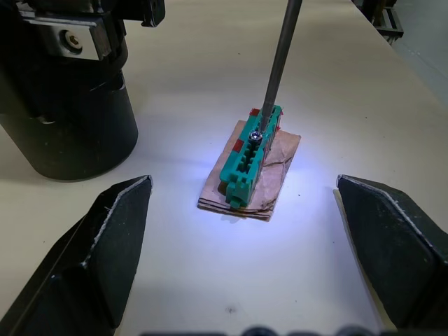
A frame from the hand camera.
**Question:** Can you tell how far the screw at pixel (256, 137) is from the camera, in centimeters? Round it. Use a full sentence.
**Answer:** In camera coordinates, the screw at pixel (256, 137) has a depth of 10 centimeters.

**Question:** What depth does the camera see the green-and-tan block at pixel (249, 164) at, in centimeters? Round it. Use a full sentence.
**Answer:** The camera is separated from the green-and-tan block at pixel (249, 164) by 9 centimeters.

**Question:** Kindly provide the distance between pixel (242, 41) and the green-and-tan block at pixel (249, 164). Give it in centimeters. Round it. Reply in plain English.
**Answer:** Straight-line distance, pixel (242, 41) to the green-and-tan block at pixel (249, 164): 13 centimeters.

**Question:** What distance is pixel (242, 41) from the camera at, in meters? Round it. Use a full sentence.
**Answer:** In camera coordinates, pixel (242, 41) has a depth of 0.19 meters.

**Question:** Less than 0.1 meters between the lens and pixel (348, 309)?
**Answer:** Yes

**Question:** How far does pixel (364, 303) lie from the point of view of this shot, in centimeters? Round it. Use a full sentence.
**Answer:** Relative to the camera, pixel (364, 303) sits at a depth of 8 centimeters.

